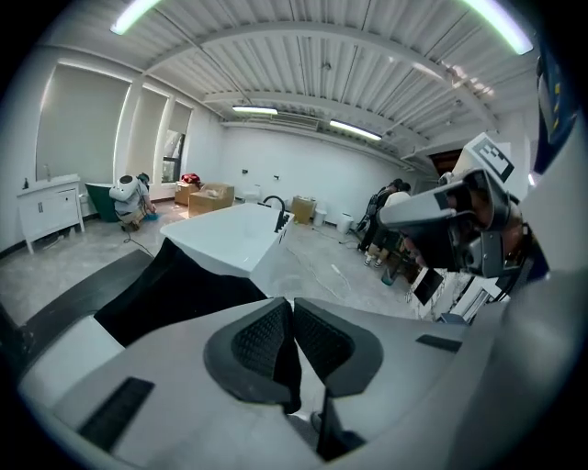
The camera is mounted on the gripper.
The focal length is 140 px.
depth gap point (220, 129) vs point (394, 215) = 3.67 m.
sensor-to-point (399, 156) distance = 3.31 m.
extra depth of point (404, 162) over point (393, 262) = 0.80 m.
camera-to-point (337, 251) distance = 2.59 m.
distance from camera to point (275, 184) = 4.37 m.
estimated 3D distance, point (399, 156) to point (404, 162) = 0.24 m.
